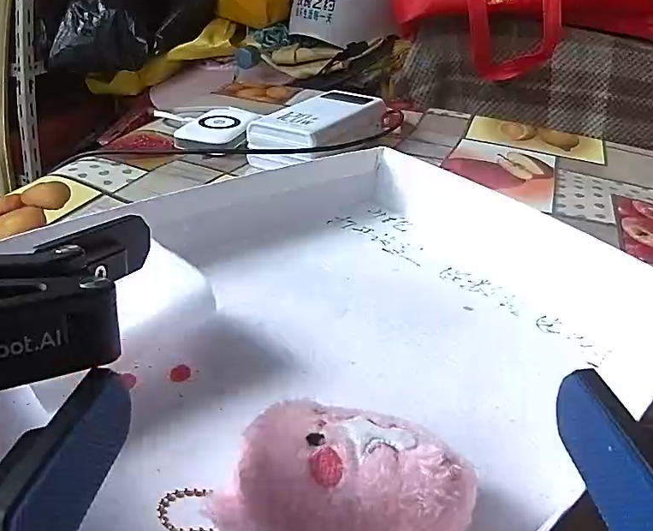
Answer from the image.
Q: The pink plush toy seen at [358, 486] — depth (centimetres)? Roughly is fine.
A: That's 14cm.
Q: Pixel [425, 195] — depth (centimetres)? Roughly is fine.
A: That's 36cm.
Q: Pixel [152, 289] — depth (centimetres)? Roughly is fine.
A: That's 23cm.
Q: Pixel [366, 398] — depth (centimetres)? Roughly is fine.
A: That's 22cm.
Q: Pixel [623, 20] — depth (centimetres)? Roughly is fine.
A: That's 58cm.
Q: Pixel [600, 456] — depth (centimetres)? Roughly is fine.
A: That's 9cm.
